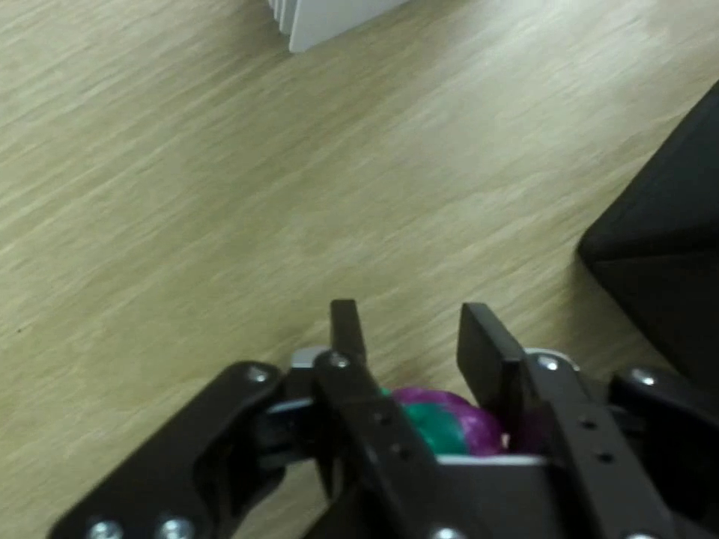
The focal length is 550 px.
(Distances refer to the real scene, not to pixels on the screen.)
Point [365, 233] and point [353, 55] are 0.06 m apart.
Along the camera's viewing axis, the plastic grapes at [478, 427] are 0.14 m out.
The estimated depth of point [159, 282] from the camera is 0.17 m.
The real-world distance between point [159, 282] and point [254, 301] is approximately 0.03 m.
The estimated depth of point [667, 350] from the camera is 0.20 m.
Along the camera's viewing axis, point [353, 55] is 0.18 m out.
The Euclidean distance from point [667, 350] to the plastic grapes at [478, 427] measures 0.10 m.
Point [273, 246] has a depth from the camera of 0.18 m.
